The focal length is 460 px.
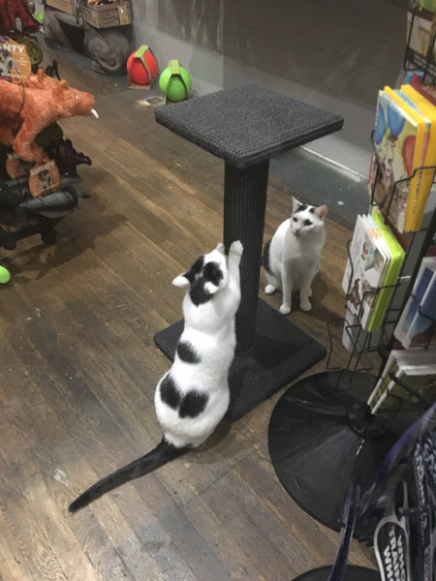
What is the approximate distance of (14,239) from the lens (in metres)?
2.12

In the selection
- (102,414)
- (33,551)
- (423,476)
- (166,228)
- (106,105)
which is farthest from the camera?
(106,105)

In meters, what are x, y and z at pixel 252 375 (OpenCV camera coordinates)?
(0.12, 0.30, 1.64)

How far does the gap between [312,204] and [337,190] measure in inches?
9.2

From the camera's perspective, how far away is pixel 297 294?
2.02m

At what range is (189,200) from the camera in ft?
8.46

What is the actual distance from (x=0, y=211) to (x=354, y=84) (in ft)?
6.30

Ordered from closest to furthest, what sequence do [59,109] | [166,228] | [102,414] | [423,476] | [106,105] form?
1. [423,476]
2. [102,414]
3. [59,109]
4. [166,228]
5. [106,105]

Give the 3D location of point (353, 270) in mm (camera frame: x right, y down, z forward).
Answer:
(333, -49, 1131)

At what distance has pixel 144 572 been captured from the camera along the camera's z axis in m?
1.22

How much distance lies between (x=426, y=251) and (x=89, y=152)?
2.55m

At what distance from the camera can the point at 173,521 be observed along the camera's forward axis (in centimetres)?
132

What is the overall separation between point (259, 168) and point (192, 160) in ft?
5.71

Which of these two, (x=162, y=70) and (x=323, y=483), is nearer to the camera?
(x=323, y=483)

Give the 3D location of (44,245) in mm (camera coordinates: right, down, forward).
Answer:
(-864, -224, 2281)

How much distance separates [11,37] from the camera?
7.13ft

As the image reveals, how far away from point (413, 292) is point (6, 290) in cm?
172

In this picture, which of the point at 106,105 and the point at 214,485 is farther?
the point at 106,105

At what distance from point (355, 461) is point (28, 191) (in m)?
1.69

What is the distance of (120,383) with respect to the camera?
5.47 ft

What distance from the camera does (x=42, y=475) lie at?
55.5 inches

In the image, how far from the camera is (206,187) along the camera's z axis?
2697mm

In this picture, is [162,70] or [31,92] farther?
[162,70]
